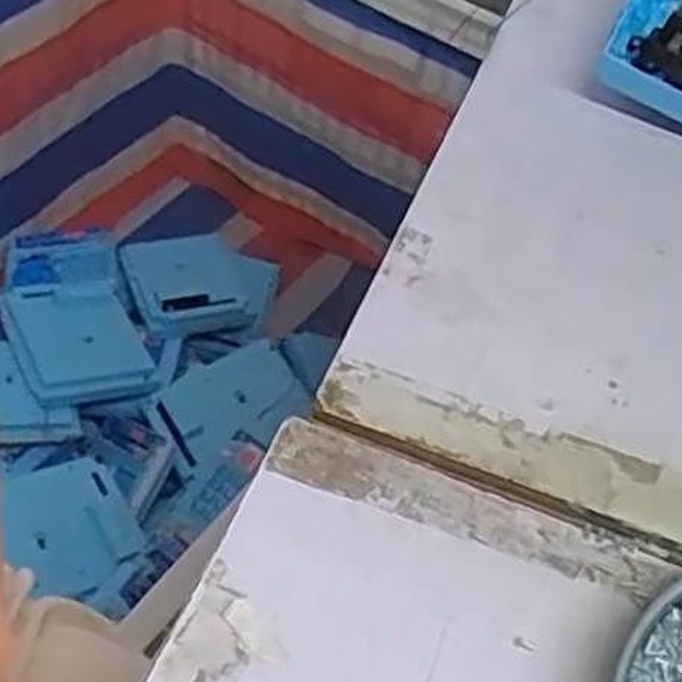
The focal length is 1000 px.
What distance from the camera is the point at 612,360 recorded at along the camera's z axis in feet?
1.38

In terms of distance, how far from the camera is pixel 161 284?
1.17m

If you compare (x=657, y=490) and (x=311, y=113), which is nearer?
(x=657, y=490)

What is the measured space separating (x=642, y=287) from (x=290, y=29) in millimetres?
827

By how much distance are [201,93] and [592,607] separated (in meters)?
1.12

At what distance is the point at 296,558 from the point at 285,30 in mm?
946

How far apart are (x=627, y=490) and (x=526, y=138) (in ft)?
0.69

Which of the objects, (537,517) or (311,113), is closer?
(537,517)

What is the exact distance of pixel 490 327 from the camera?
0.43 meters

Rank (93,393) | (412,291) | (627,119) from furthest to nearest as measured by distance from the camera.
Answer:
(93,393) → (627,119) → (412,291)

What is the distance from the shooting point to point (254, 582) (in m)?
0.35

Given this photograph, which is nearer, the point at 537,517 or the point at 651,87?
the point at 537,517

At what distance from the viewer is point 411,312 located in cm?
43.0

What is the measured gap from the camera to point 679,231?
0.48m

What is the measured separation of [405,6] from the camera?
1084 millimetres

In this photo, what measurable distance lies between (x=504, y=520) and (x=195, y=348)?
848 mm

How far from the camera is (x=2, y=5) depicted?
1086 millimetres

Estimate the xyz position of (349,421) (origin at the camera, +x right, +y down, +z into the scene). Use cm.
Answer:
(0.4, 3.2, 39.2)

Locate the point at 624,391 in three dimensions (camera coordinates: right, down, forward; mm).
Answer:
(116, 21, 413)

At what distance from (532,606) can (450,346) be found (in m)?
0.11

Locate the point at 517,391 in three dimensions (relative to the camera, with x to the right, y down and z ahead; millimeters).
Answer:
(71, 20, 403)

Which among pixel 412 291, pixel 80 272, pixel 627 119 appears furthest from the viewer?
pixel 80 272

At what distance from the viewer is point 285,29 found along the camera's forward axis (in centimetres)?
119.1
